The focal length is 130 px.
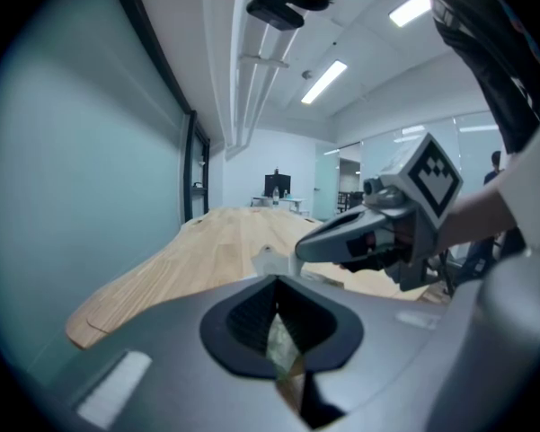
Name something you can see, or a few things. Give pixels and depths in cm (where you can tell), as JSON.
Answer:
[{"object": "wooden table", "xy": [209, 253], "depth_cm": 35.7}, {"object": "ceiling strip lights", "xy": [324, 81]}]

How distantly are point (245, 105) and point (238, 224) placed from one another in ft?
6.454

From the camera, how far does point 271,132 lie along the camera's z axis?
3.036 m

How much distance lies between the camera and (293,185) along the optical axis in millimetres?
3410

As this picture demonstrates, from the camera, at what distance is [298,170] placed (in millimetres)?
3368

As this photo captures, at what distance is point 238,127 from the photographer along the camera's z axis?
2.179m

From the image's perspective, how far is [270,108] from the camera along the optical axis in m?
2.902

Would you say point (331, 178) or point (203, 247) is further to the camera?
point (331, 178)

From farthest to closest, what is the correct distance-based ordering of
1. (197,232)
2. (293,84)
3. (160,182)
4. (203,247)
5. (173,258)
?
1. (293,84)
2. (160,182)
3. (197,232)
4. (203,247)
5. (173,258)

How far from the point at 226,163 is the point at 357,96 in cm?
353.2

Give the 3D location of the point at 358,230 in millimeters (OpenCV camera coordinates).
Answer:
(82, 14, 112)

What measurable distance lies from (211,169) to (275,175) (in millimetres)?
1320

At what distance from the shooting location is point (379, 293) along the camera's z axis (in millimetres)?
220

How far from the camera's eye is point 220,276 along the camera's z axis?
0.881 ft

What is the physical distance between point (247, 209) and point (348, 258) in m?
1.090

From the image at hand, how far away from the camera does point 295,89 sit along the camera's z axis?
2.285 meters

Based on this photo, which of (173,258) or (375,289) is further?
(173,258)

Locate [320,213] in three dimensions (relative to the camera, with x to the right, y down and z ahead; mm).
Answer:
(1441, -71, 3730)
